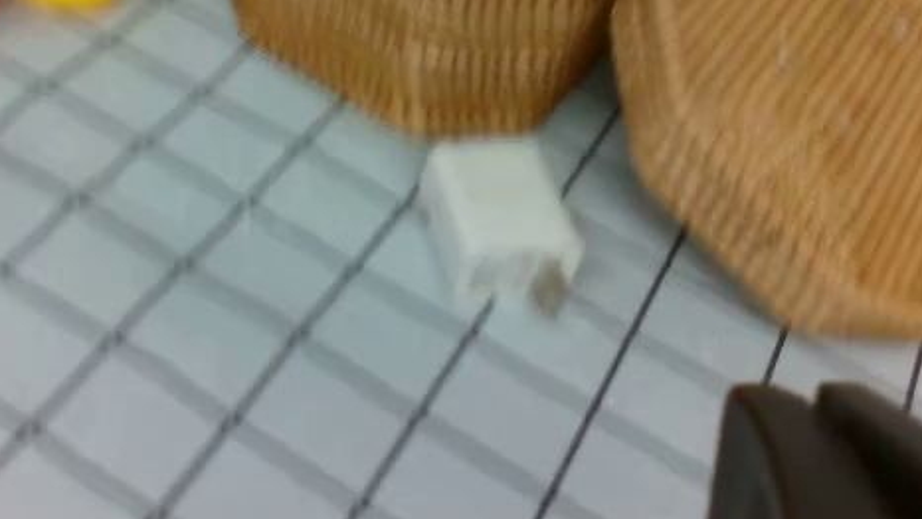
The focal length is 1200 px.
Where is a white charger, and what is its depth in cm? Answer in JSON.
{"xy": [505, 238], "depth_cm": 42.5}
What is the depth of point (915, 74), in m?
0.524
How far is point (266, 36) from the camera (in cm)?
51.6
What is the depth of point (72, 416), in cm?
37.6
